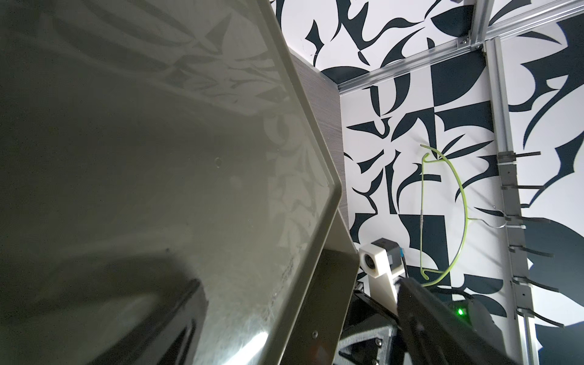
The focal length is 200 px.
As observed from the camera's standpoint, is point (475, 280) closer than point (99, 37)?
No

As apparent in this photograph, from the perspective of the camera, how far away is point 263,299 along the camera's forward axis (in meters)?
0.13

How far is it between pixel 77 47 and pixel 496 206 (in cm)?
82.3

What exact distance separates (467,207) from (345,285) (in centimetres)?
59.2

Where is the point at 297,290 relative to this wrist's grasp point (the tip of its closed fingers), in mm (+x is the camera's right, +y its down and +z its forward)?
(0, 30, 59)

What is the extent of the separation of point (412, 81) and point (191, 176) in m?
0.81

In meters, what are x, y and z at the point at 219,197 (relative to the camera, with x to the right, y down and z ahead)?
(-0.042, 0.011, 0.110)

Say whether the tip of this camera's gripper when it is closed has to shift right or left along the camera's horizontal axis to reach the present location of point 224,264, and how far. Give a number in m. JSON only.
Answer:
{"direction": "left", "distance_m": 0.040}

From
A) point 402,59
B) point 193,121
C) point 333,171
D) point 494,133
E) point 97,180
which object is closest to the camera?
point 97,180

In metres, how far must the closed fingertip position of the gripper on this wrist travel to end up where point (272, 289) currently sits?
0.05

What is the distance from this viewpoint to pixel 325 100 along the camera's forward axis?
69.7cm

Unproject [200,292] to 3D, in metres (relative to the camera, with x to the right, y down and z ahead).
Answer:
(-0.047, 0.053, 0.098)

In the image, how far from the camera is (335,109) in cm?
75.2

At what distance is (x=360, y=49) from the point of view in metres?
0.63

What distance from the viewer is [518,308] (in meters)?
0.54

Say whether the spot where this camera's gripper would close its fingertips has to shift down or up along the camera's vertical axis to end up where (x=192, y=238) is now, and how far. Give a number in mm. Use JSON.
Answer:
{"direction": "up", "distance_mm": 22}

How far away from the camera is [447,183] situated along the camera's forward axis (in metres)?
0.64

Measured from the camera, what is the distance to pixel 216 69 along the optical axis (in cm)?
11.3

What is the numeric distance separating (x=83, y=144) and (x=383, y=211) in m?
0.81

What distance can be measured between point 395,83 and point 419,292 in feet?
2.64

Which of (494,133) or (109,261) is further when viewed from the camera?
(494,133)

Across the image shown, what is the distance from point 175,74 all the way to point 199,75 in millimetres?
13

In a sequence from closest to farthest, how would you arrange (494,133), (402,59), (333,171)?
(333,171), (494,133), (402,59)

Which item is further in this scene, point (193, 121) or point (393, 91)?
point (393, 91)

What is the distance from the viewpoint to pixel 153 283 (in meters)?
0.08

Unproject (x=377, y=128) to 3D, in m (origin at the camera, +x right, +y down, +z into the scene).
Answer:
(0.302, -0.169, 0.771)

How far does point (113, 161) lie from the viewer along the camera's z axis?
0.08 meters
